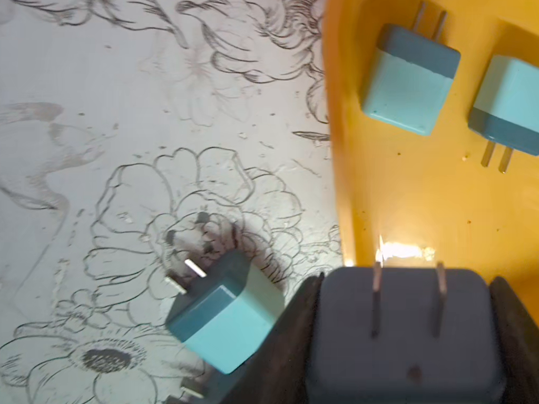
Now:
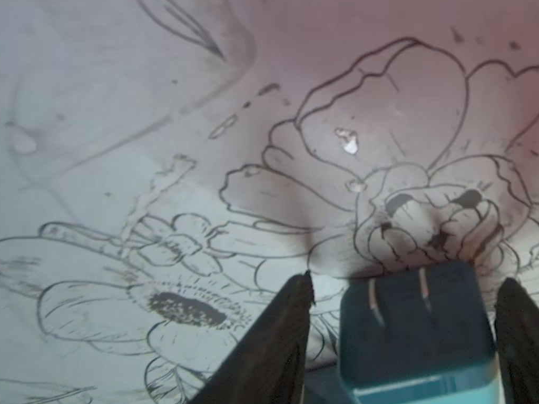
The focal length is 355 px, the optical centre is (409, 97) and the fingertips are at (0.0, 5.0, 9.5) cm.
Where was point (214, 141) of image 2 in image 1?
[71, 246]
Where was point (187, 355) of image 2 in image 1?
[124, 401]
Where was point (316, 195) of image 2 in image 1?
[129, 251]
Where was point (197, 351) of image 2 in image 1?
[128, 395]
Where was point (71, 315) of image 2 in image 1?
[47, 393]
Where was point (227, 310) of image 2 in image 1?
[128, 349]
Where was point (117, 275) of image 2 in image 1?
[60, 348]
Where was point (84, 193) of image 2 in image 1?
[27, 301]
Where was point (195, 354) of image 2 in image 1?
[128, 398]
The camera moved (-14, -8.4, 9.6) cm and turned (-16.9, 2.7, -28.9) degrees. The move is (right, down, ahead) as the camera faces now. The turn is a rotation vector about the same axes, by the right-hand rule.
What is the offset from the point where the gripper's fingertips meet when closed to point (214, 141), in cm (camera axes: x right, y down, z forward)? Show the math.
Match in image 1: (71, 246)
Lens distortion: small, but non-square pixels can throw off triangulation
Depth ≈ 7.8 cm
Right of the camera = (x - centre x) × depth / focal length = (214 - 409) × 7.8 / 355 = -4.3 cm
Down from the camera = (y - centre y) × depth / focal length = (141 - 97) × 7.8 / 355 = 1.0 cm
Offset = (right, down, depth) - fingertips = (-4.3, 1.0, 7.8) - (0.0, 5.0, 9.5) = (-4.3, -4.0, -1.7) cm
If I closed now, would that point be between the fingertips? no
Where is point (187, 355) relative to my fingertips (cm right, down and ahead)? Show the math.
Match in image 1: (124, 401)
Lens distortion: small
Corrected for the turn = (124, 401) rotated by (16.9, -2.7, 28.9) degrees = (55, 113)
Shift in y = 113 - 355 = -242 px
Pixels from centre = 113 - 97 = 16 px
Depth = (focal length × move down - pixels from centre × move ahead) / shift = (355 × (-8.4) - 16 × 9.6) / (-242) = (-2982 - 153.6) / (-242) = -3135.6 / (-242) = 13.0 cm
Right of the camera ≈ -8.1 cm
Down from the camera ≈ 8.9 cm
Offset = (right, down, depth) - fingertips = (-8.1, 8.9, 13.0) - (0.0, 5.0, 9.5) = (-8.1, 3.9, 3.5) cm
If I closed now, would that point be between the fingertips? no
